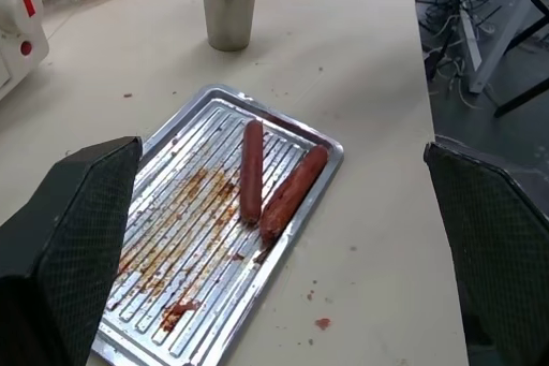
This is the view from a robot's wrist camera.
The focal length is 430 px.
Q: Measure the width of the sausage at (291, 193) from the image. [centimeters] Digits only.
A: 2.1
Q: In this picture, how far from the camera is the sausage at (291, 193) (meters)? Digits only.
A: 0.311
